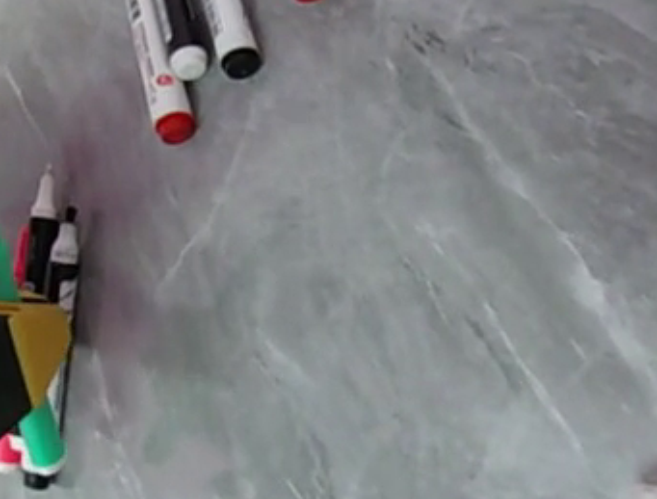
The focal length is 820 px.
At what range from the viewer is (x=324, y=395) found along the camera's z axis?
27.4cm

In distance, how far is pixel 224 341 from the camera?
0.305m

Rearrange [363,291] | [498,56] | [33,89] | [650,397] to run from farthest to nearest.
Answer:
[33,89] → [363,291] → [498,56] → [650,397]

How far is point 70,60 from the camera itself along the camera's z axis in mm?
396

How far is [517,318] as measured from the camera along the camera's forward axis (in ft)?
0.768

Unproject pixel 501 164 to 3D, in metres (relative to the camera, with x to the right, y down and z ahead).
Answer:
(0.052, -0.026, 0.243)

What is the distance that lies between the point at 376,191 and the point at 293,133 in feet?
0.146

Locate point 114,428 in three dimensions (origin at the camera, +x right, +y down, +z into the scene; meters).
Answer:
(-0.092, 0.077, 0.340)

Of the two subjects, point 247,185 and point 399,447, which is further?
point 247,185

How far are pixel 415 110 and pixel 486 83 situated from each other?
2.7 cm

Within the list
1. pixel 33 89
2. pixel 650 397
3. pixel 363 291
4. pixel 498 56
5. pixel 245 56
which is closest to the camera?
pixel 650 397

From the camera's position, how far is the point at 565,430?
0.220 m

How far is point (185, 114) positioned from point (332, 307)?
0.340 ft

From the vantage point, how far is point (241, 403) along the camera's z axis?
11.67 inches

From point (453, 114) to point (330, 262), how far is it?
6.5cm

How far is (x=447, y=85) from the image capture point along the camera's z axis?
257 mm

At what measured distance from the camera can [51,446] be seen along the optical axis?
352 millimetres

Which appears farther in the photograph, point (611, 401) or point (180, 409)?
point (180, 409)

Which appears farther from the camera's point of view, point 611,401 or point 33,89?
point 33,89

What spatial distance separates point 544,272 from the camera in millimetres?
231

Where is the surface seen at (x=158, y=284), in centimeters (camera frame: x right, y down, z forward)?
(-6.9, 1.4, 33.2)

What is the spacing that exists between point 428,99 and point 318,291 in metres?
0.075

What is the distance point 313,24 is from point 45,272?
0.561 ft
